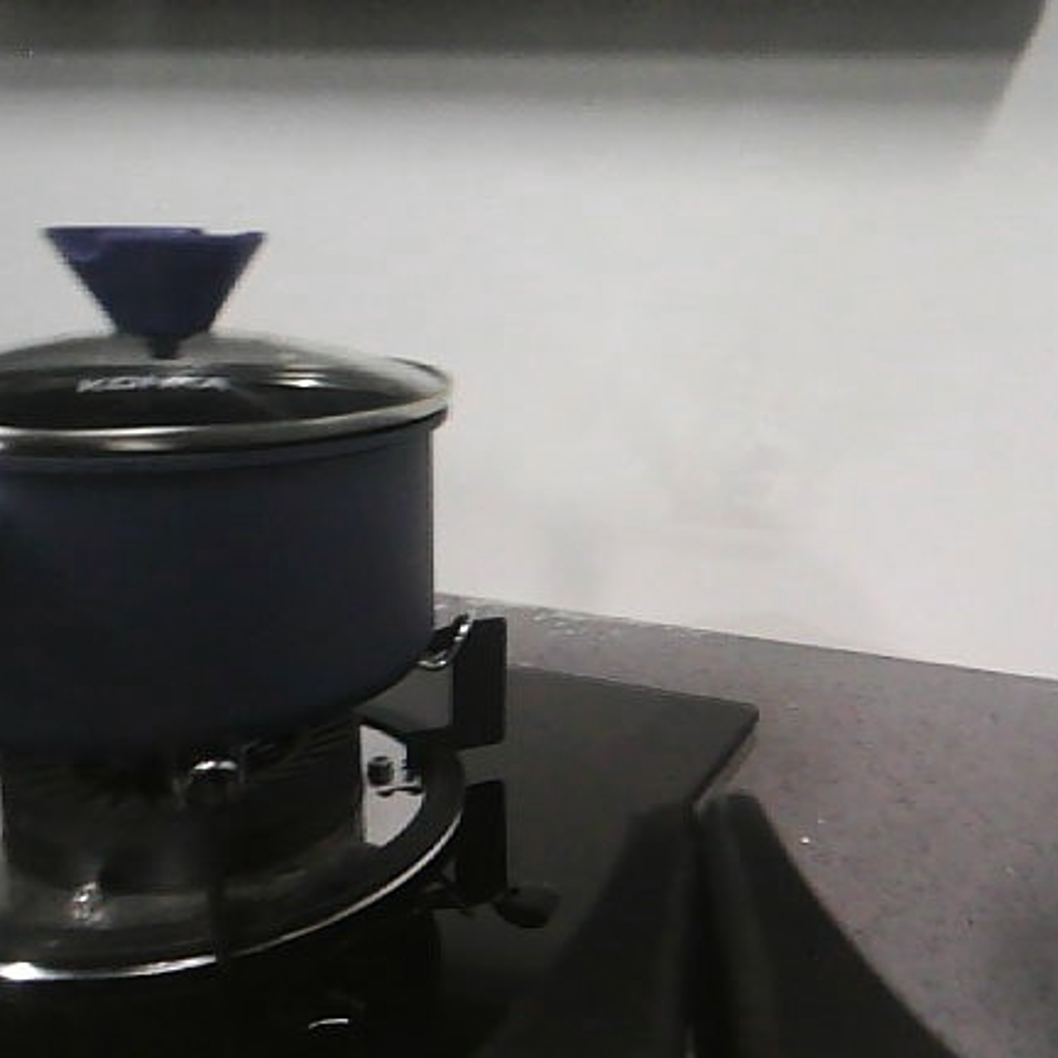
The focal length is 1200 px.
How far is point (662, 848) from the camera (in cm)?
9.6
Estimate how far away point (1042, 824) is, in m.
0.443
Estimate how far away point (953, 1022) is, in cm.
33.2
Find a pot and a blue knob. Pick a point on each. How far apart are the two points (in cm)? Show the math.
Pot: pixel (175, 515), depth ~ 30.7 cm
Blue knob: pixel (157, 280), depth ~ 34.4 cm
Offset across the image ~ 7.1 cm
Depth offset = 34.4 - 30.7 = 3.7 cm
Straight-line distance = sqrt(offset across the image**2 + depth offset**2) = sqrt(7.1**2 + 3.7**2) = 8.0 cm
